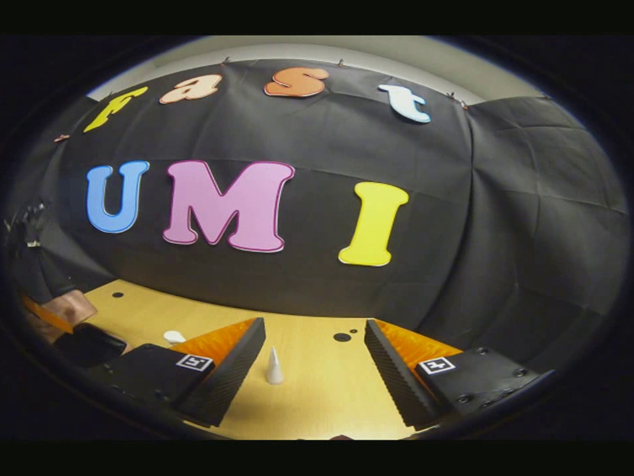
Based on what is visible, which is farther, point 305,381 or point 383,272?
point 383,272

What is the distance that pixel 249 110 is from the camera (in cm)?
42.6

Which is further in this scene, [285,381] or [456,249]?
[456,249]

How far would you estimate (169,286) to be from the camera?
56.7 cm

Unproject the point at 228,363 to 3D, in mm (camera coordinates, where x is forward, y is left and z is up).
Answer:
(71, 44, -69)

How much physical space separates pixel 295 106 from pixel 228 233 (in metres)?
0.466

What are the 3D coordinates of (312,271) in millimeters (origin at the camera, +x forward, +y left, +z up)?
(599, 13, -114)

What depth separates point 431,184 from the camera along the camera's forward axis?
552 millimetres

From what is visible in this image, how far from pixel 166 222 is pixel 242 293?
372 millimetres

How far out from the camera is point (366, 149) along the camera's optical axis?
50.5 centimetres

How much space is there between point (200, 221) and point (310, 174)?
1.133 feet

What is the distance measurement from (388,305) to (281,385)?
19.85 inches

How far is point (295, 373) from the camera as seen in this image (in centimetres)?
39.3

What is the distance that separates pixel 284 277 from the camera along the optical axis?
0.596 meters

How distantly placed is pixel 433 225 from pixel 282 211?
49.3 cm

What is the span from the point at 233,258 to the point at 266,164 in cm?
32.0

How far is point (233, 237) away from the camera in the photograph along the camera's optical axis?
0.536 meters

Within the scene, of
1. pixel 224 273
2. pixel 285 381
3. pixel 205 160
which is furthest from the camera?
pixel 224 273

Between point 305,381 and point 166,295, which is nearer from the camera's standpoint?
point 305,381

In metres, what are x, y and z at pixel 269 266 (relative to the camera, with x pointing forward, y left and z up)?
(0.578, 0.140, -0.093)

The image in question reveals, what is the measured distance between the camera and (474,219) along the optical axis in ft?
1.896

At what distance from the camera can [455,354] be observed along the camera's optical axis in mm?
62

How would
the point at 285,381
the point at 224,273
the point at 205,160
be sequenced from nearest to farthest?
the point at 285,381, the point at 205,160, the point at 224,273
